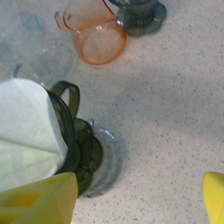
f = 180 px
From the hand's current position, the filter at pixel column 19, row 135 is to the left.
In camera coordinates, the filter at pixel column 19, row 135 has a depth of 6.7 inches.
